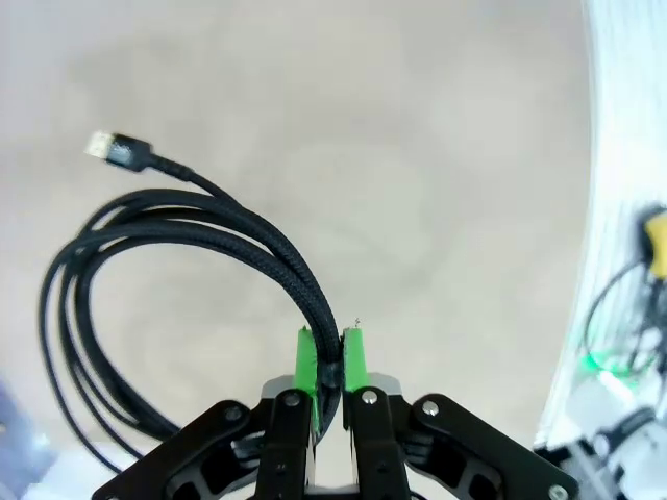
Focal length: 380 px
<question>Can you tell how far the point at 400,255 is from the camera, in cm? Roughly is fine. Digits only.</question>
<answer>26</answer>
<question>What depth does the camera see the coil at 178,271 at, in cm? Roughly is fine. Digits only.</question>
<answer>25</answer>
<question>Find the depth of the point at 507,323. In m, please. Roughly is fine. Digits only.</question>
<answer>0.29</answer>
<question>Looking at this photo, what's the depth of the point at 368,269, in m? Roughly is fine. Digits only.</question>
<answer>0.26</answer>
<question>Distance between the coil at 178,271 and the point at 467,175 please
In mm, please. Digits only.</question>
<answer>207</answer>
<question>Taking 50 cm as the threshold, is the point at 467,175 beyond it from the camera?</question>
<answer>no</answer>
